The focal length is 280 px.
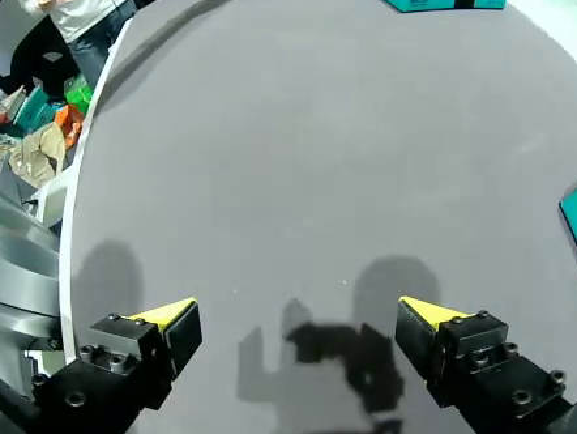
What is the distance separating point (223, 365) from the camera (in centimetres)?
22.1

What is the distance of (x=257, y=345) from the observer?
0.223 metres

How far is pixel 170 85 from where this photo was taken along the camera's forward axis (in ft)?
1.292

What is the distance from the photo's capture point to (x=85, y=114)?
5.140 ft

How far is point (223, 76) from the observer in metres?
0.368

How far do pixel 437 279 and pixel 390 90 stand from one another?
22.4 cm

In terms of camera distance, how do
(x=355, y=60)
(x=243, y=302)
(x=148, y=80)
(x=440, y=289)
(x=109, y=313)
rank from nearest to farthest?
(x=440, y=289) → (x=243, y=302) → (x=109, y=313) → (x=355, y=60) → (x=148, y=80)

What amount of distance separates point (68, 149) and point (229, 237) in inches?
84.50

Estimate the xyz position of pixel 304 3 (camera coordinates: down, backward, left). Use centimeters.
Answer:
(-41.5, -42.2, -2.8)

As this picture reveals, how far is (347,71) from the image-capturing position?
32.1cm

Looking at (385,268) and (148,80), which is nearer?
(385,268)

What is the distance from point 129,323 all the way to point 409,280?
0.211 meters

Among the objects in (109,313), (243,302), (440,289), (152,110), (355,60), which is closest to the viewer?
(440,289)

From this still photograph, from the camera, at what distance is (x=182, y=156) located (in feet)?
1.055

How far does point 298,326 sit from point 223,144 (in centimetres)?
21.6

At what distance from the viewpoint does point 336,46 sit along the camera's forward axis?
1.138ft

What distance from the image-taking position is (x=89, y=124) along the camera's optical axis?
16.87 inches

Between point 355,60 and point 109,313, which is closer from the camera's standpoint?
point 109,313

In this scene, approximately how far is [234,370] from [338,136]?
25.4 cm

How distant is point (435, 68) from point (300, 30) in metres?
0.224

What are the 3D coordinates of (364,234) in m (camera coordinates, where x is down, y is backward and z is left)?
(0.016, -0.240, -0.068)

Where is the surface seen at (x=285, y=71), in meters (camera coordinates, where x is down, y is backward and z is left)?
(-0.199, -0.343, 0.006)

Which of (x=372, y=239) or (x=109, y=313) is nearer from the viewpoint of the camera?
(x=372, y=239)
